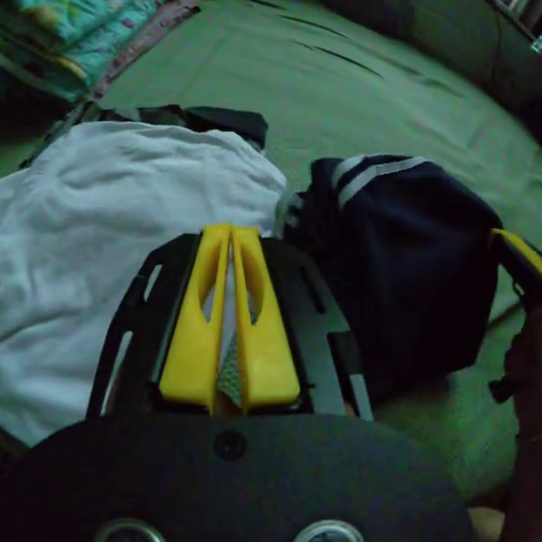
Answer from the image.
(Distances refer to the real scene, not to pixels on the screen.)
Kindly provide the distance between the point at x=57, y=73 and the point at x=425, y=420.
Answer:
63.6 centimeters
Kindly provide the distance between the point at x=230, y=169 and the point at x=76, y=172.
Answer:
15.3 centimeters
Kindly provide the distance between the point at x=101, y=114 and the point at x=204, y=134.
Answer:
14.9 centimeters
